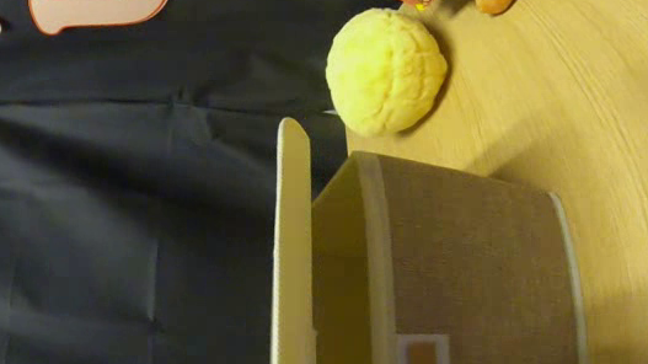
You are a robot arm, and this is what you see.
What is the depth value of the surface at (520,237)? 22.2 cm
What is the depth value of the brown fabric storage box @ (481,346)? 17.4 cm
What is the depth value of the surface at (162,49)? 85.4 cm
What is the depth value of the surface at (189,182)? 97.0 cm
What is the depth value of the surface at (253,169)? 101.0 cm
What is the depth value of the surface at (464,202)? 21.3 cm
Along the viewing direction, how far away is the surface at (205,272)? 88.1 cm
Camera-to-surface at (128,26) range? 75.1 cm
